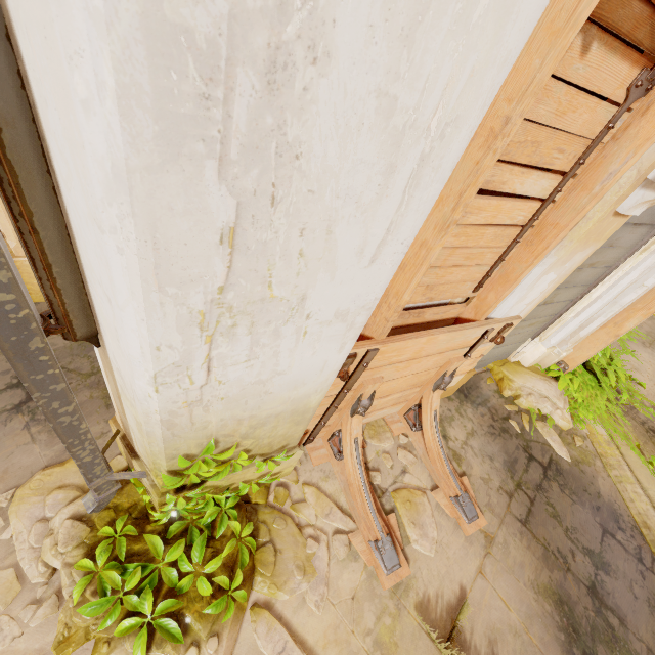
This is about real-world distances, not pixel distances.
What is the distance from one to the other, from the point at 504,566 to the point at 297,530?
206 cm

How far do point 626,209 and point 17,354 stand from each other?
3450mm

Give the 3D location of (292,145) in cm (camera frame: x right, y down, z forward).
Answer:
(-9, -45, 80)

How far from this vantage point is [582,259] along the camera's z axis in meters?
2.78

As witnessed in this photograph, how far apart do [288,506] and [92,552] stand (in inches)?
56.3

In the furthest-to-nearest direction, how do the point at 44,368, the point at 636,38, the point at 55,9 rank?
the point at 636,38, the point at 44,368, the point at 55,9

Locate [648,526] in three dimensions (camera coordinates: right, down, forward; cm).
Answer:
(383, 238, 391)

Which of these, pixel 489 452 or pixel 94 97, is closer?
pixel 94 97

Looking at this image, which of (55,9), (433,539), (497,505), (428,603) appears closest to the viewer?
(55,9)

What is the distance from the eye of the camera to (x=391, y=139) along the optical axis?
35.5 inches

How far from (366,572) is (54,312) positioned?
2962mm

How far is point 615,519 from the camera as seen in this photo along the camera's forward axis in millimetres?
3893

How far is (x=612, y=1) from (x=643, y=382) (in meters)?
8.54

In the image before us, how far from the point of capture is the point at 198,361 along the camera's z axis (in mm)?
1298

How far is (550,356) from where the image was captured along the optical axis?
5.00m

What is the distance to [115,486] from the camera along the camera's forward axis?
88.3 inches

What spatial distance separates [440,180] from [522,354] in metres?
4.72

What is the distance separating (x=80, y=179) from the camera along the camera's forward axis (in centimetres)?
79

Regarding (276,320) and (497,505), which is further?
(497,505)

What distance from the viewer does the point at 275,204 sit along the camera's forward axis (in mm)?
908

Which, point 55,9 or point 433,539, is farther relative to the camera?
point 433,539

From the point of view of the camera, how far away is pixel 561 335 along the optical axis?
4656 millimetres

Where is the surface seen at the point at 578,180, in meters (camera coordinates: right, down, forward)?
(1.65, -0.97, 2.16)
